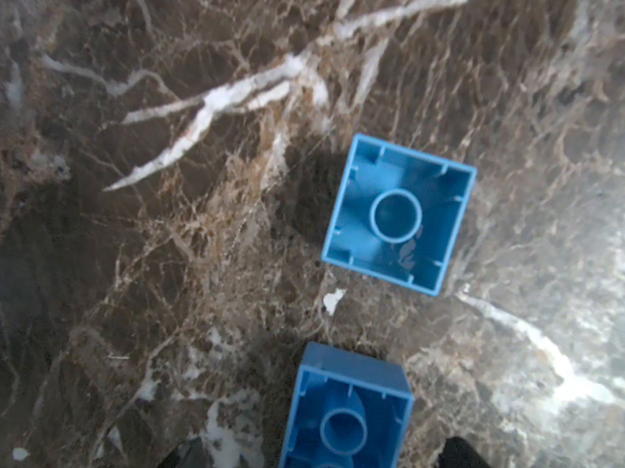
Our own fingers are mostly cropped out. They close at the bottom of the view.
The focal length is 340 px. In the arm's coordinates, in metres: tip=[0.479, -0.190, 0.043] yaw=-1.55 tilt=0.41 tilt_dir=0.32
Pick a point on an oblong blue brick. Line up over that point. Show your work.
Oblong blue brick: at (339, 465)
Spot straight below the gripper: (318, 444)
Error right in the image ≈ 0.006 m
Error up in the image ≈ -0.005 m
Image right, in the arm's axes = (cos(yaw), sin(yaw)) = (cos(-1.55), sin(-1.55)) = (0.021, -1.000)
Image up, in the arm's axes = (-sin(yaw), cos(yaw)) = (1.000, 0.021)
Move = error right · image right + error up · image up = 0.006 · (0.021, -1.000) + (-0.005) · (1.000, 0.021) = (-0.005, -0.006) m
Target = tip + move = (0.479, -0.190) + (-0.005, -0.006) = (0.474, -0.196) m
Distance to move = √((-0.005)² + (-0.006)²) = 0.008 m
Lined up to begin with (within 0.02 m)? 0.008 < 0.02, so yes
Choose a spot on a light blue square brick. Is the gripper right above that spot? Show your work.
Light blue square brick: at (399, 215)
Spot straight below the gripper: (318, 444)
Error right in the image ≈ 0.022 m
Error up in the image ≈ 0.062 m
Image right, in the arm's axes = (cos(yaw), sin(yaw)) = (cos(-1.55), sin(-1.55)) = (0.021, -1.000)
Image up, in the arm's axes = (-sin(yaw), cos(yaw)) = (1.000, 0.021)
Move = error right · image right + error up · image up = 0.022 · (0.021, -1.000) + 0.062 · (1.000, 0.021) = (0.062, -0.021) m
Target = tip + move = (0.479, -0.190) + (0.062, -0.021) = (0.541, -0.211) m
Distance to move = √(0.062² + (-0.021)²) = 0.065 m
Lined up (within 0.02 m)? 0.065 ≥ 0.02, so no
